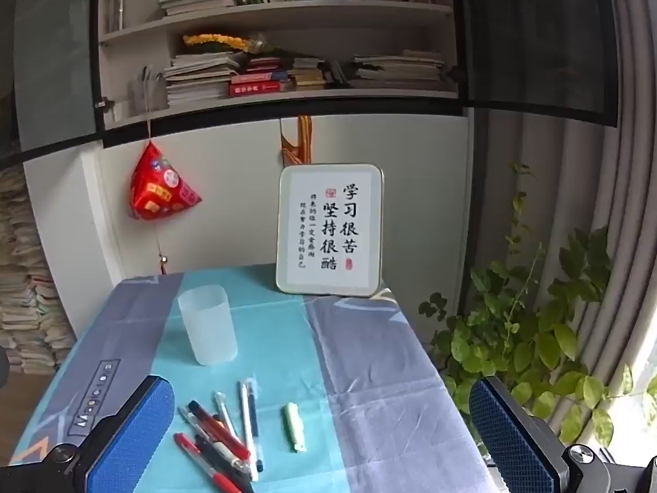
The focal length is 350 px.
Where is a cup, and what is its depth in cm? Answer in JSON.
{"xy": [206, 317], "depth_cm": 44.0}
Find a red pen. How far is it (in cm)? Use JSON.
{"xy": [206, 420], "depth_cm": 36.6}
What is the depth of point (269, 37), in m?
0.956
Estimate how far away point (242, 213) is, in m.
0.920
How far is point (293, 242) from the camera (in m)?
0.643
